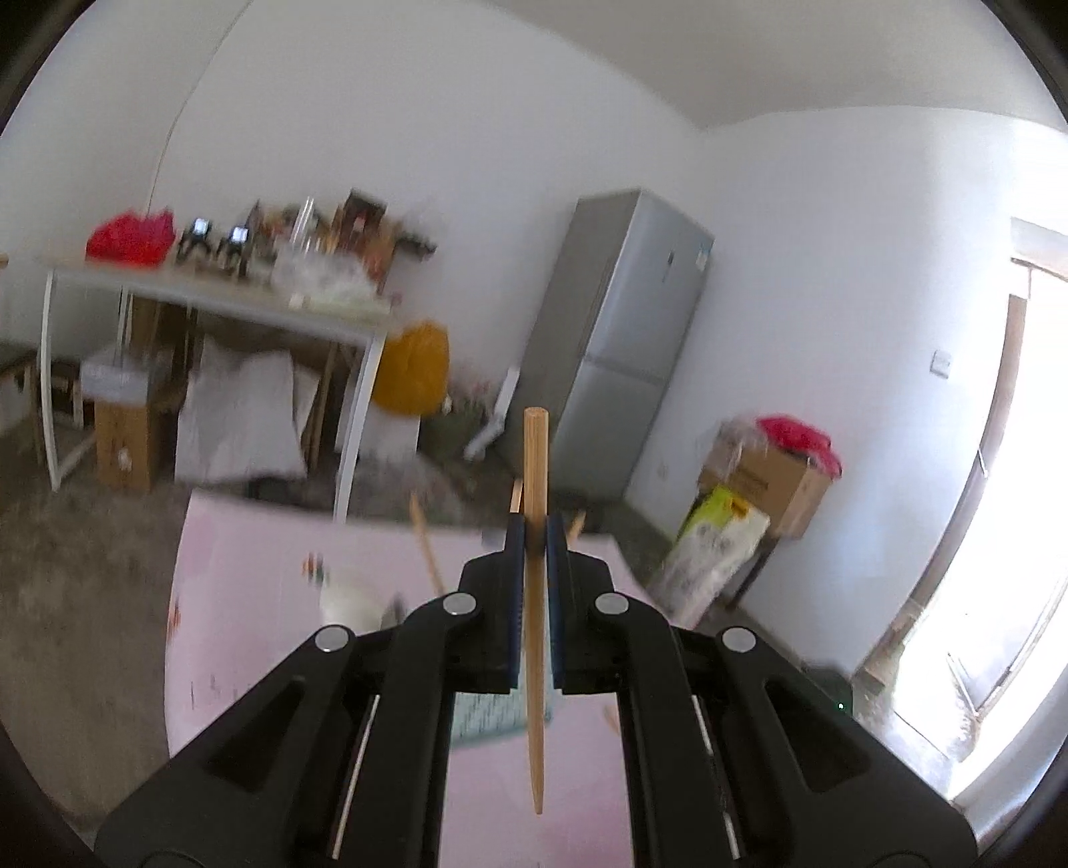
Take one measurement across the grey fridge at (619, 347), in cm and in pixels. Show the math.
Physical span ≈ 78.6 cm
Opposite edges: (537, 318), (673, 367)
Span in pixels = √((673 − 537)² + (367 − 318)²) = 145 px
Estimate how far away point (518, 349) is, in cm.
235.4
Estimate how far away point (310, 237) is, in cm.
112.0
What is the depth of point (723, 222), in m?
2.02
